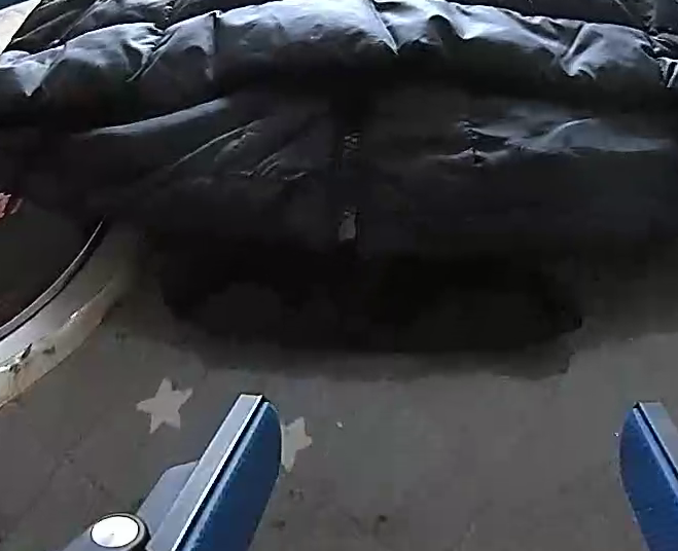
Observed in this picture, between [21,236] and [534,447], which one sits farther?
[21,236]

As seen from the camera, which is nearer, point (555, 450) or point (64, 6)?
point (555, 450)

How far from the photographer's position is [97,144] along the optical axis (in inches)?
10.15

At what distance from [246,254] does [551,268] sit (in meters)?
0.141

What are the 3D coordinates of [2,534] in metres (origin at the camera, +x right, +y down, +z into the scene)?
(-0.149, 0.110, 0.230)

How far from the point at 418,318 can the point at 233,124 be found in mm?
109

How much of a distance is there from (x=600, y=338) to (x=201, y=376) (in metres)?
0.172

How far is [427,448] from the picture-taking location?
0.767ft

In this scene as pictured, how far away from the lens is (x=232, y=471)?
96 millimetres

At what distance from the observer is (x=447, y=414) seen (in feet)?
0.791

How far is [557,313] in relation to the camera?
25.4 centimetres

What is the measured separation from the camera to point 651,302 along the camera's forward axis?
0.260 meters

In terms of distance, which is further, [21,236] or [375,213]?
[21,236]

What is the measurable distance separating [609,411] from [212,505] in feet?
0.625

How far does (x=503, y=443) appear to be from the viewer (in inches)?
9.06

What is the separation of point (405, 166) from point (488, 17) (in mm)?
87

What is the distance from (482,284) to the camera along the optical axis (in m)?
0.261

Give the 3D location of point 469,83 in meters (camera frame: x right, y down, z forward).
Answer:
(0.052, -0.079, 0.248)

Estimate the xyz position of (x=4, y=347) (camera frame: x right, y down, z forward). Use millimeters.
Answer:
(-171, 37, 289)

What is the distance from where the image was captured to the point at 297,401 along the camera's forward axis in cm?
25.5

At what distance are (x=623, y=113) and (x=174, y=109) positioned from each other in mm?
189
